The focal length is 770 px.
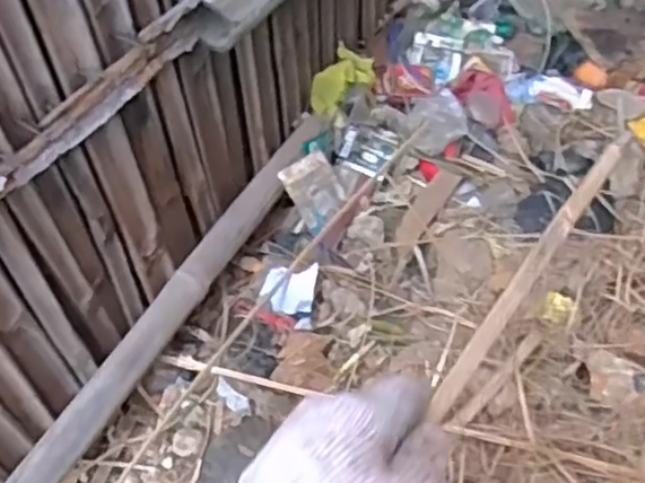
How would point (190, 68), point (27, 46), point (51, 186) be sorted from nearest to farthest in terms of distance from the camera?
point (27, 46) → point (51, 186) → point (190, 68)

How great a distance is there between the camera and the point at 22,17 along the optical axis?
613mm

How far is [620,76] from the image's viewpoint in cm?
118.0

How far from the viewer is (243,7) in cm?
76.8

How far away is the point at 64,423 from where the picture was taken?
0.781 meters

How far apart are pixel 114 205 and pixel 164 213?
0.100 metres

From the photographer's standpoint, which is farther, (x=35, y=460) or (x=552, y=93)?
(x=552, y=93)

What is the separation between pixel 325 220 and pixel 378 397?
2.122 ft

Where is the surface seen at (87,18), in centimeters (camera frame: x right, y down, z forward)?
(-20.7, -19.6, 67.4)

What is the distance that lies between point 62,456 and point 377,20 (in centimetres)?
81.7

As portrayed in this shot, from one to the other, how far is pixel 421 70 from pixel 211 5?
47.8 cm

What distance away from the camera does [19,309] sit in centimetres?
72.4

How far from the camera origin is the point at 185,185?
0.904 m

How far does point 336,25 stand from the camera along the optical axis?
44.17 inches

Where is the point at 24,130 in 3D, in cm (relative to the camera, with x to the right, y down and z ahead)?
(-25.0, -9.3, 64.3)

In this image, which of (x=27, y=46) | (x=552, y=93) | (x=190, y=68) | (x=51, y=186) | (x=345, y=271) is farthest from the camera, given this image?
(x=552, y=93)

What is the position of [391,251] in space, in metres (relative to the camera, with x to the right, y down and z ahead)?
(0.091, 0.013, 1.021)

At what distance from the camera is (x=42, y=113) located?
655mm

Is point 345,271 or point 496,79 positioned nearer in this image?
point 345,271

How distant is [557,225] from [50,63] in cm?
43.7

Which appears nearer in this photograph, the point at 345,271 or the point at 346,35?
the point at 345,271

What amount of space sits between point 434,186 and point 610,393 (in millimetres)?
351

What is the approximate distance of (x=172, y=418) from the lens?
885mm
